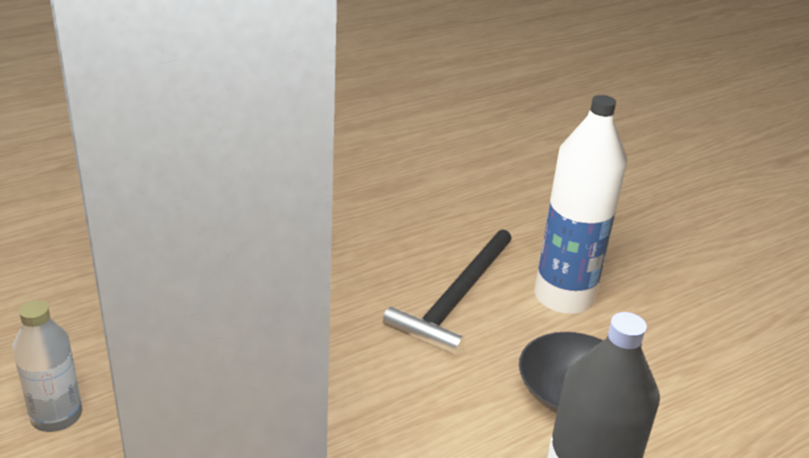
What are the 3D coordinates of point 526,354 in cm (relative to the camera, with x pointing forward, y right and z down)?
(118.9, 15.4, 15.9)

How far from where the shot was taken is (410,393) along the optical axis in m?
1.17

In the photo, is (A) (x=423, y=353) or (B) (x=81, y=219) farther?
(B) (x=81, y=219)

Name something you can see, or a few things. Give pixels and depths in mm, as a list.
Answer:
- hammer [447, 301]: 1282 mm

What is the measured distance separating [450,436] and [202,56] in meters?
0.63

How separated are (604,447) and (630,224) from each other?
716 mm

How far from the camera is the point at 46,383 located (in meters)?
1.04

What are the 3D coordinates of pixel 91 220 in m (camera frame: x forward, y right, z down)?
(0.700, -0.234, -0.006)

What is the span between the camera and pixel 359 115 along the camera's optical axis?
1.75 m

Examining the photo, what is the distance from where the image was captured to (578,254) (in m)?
1.26

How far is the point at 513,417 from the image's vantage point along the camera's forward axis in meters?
1.15

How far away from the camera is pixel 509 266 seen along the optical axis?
139.7 centimetres

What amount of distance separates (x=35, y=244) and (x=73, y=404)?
37.3 cm

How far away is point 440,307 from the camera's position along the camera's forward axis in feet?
4.17

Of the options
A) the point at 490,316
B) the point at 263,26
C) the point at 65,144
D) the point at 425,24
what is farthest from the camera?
the point at 425,24

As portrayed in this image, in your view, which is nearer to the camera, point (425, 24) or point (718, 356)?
point (718, 356)

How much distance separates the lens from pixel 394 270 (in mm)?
1372

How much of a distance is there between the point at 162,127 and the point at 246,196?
8.3 centimetres
